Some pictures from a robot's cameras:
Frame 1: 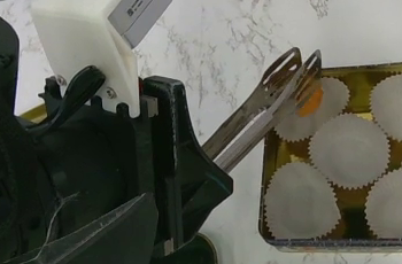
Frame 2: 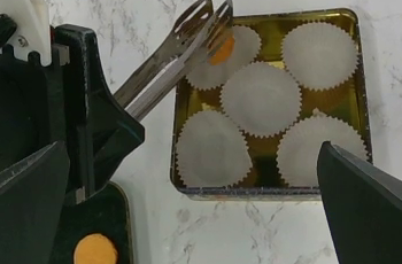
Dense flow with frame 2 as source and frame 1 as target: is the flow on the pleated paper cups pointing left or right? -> right
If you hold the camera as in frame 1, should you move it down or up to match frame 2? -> down
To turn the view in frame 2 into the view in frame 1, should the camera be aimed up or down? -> up
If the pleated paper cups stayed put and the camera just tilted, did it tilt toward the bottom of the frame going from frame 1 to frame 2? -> yes
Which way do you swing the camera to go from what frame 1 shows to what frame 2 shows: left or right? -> right
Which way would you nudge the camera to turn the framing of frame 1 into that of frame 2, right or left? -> right
